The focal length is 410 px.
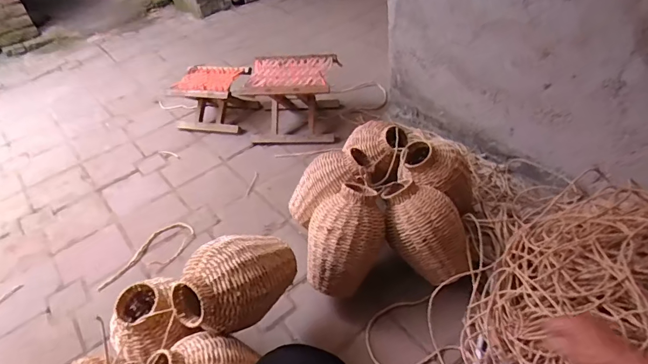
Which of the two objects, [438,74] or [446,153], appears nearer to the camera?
[446,153]

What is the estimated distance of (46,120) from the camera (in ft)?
6.40

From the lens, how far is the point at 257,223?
49.40 inches

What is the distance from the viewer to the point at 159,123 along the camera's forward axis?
181.5 centimetres

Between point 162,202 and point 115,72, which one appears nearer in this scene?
point 162,202

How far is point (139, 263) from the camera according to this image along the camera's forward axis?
119.1 cm

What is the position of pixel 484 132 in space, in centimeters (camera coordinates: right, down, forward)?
(53.8, -16.5, 136.7)

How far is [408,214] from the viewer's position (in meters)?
0.94

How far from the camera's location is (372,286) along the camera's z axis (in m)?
1.10

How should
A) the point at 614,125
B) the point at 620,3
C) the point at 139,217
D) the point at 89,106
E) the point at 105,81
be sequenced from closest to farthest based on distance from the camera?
the point at 620,3
the point at 614,125
the point at 139,217
the point at 89,106
the point at 105,81

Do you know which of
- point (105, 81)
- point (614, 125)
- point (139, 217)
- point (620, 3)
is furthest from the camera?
point (105, 81)

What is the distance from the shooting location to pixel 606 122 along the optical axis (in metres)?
1.06

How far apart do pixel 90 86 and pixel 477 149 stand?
2003 mm

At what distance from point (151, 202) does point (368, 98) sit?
1.00 metres

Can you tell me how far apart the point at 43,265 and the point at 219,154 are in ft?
2.17

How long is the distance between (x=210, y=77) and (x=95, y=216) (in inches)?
27.09

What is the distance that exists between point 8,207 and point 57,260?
405 millimetres

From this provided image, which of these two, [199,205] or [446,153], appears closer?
[446,153]

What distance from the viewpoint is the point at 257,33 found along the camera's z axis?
2.52 m

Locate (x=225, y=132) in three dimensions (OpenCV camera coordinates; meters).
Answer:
(-0.401, -0.200, 1.658)

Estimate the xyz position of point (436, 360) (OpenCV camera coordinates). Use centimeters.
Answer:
(24.7, 39.3, 90.0)

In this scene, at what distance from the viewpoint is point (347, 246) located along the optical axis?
904 mm

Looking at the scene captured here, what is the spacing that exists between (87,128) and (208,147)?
0.67 m
